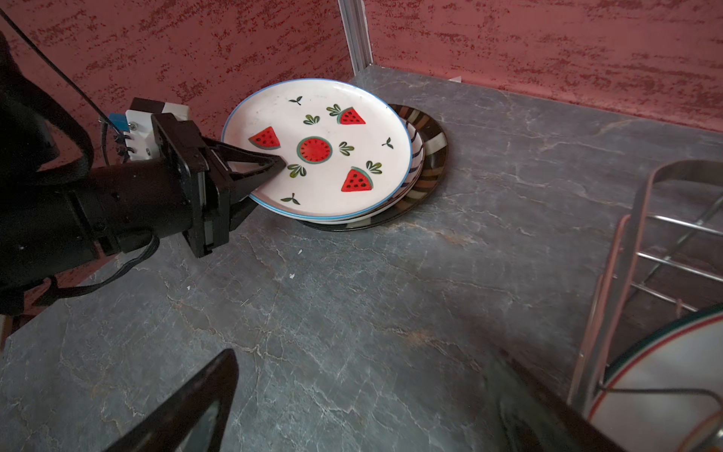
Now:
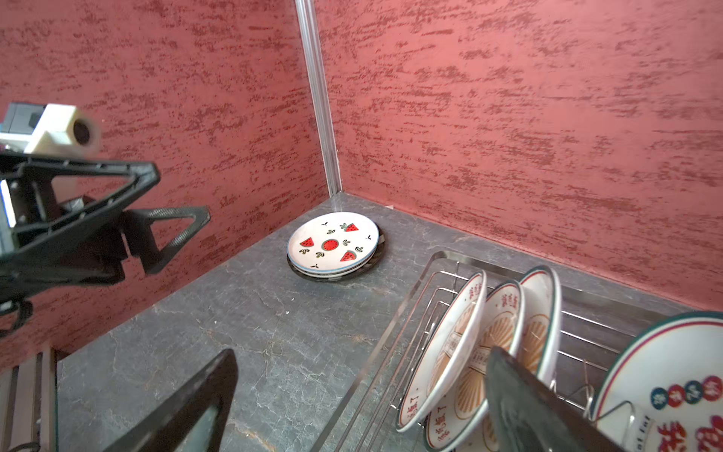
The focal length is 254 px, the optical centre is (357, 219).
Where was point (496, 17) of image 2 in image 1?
out of view
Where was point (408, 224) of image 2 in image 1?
[494, 107]
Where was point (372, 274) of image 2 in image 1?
[435, 204]
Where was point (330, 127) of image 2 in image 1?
out of view
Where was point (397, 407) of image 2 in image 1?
out of view
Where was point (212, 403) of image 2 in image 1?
on the gripper
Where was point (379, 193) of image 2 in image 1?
[436, 58]
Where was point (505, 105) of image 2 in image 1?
out of view
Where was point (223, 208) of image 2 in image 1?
[186, 104]
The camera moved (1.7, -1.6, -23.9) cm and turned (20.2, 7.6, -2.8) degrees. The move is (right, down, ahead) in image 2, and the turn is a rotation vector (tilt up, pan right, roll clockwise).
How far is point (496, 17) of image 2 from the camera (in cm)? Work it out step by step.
Same point in image 1: out of view, so can't triangulate
Depth ≈ 41.0 cm
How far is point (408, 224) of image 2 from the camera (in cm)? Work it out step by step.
Same point in image 1: (494, 107)
Lens distortion: small
Corrected for the turn = (494, 107) rotated by (-20.2, -7.6, 2.8) degrees = (447, 211)
Shift in x = 447 - 408 = 39 px
Pixels from centre = 447 - 357 = 90 px
Depth = (focal length × move right - pixels from centre × move ahead) / shift = (254 × 1.7 - 90 × (-23.9)) / 39 = (431.8 - (-2151)) / 39 = 2582.8 / 39 = 66.2 cm
